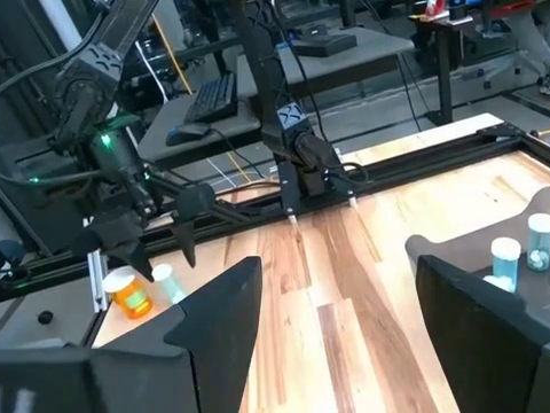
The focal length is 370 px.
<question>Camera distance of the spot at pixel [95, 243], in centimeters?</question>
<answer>roughly 45.5 cm</answer>
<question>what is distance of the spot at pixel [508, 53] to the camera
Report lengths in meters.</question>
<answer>roughly 3.053 m</answer>
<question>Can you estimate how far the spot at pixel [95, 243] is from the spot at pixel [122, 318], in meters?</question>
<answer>roughly 0.154 m</answer>
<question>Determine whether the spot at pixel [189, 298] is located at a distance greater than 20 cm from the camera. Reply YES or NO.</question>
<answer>NO</answer>
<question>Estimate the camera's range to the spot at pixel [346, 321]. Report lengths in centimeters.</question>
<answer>roughly 42.1 cm</answer>
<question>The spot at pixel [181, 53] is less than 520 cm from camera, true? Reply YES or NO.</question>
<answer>YES</answer>
